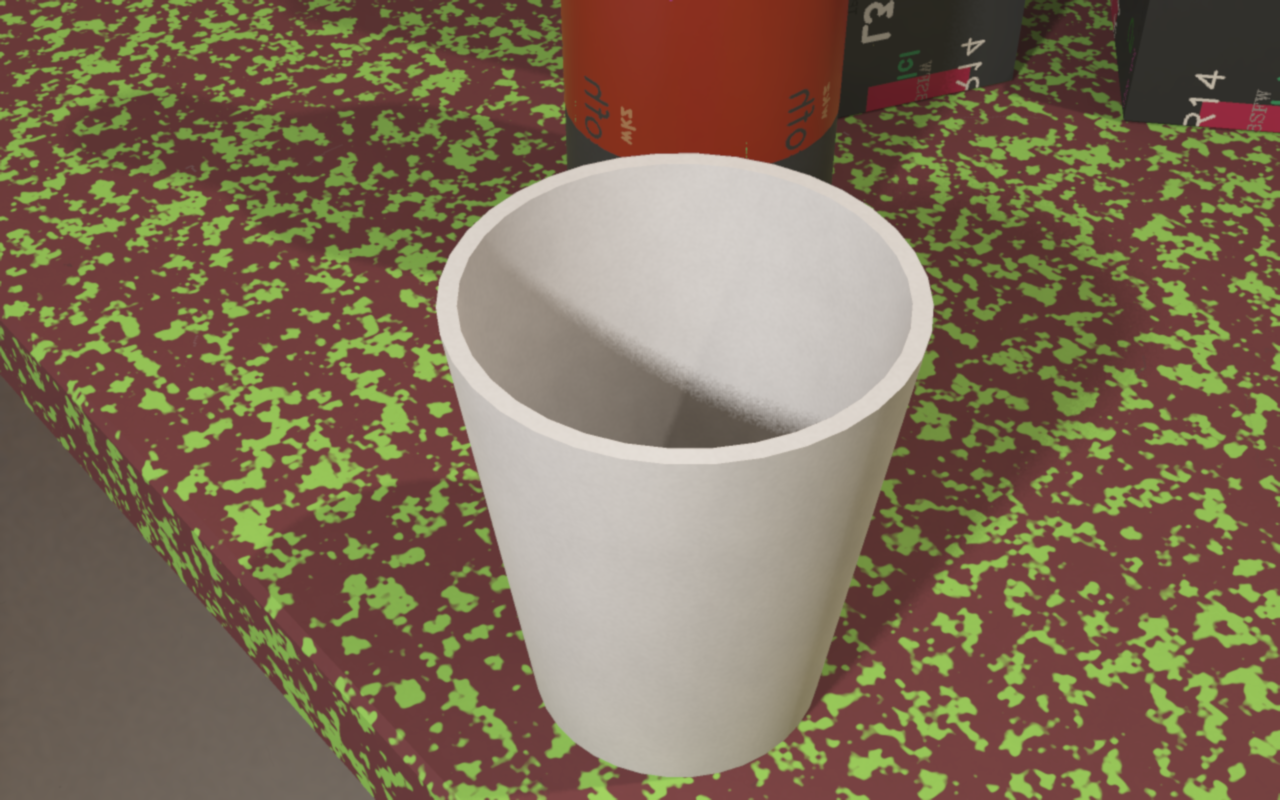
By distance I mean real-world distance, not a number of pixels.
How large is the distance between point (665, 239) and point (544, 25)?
20.9 cm

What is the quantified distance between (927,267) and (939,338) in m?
0.025

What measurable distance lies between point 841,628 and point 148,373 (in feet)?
0.522

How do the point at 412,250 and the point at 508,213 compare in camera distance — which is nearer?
the point at 508,213

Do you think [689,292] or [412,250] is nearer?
[689,292]

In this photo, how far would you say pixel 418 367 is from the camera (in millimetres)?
369

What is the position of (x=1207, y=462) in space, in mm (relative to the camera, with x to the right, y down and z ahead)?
(115, 13, 347)

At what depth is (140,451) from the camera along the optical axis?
350 mm

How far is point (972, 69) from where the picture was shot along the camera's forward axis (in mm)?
447

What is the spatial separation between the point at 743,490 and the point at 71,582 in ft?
4.163

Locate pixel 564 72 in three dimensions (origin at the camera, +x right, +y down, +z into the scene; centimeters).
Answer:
(-1.6, -7.0, 36.6)

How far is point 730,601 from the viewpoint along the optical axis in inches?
9.91

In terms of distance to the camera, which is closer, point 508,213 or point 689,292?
point 508,213

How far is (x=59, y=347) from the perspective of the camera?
374 millimetres

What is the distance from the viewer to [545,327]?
284mm

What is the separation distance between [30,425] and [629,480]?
141.8cm

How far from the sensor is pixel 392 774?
0.304 meters

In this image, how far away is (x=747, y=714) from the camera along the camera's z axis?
0.916 ft

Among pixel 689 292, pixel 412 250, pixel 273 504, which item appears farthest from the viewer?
pixel 412 250

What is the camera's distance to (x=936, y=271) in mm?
394

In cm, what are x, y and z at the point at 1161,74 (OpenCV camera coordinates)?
(13.0, -8.1, 42.9)

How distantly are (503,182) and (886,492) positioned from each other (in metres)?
0.135

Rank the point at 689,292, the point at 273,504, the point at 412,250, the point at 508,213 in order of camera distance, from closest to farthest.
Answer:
the point at 508,213
the point at 689,292
the point at 273,504
the point at 412,250
